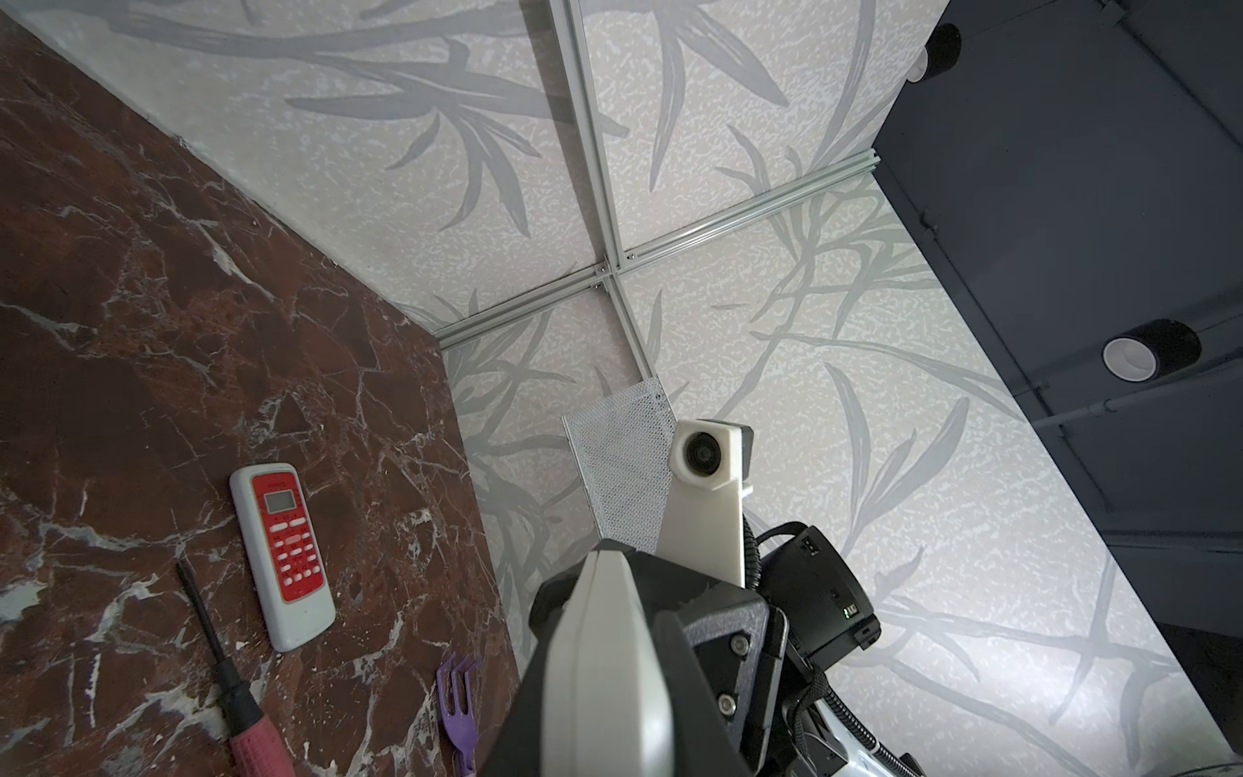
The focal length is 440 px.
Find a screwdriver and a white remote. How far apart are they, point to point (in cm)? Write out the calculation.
Screwdriver: at (256, 732), depth ≈ 27.5 cm
White remote: at (282, 548), depth ≈ 33.9 cm
Gap across the image ≈ 9.3 cm
Depth gap = 33.9 - 27.5 = 6.4 cm
Total distance = √(gap across the image² + depth gap²) = √(9.3² + 6.4²) = 11.3 cm
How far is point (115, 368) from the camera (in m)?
0.286
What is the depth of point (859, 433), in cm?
77.3
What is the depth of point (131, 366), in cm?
29.6
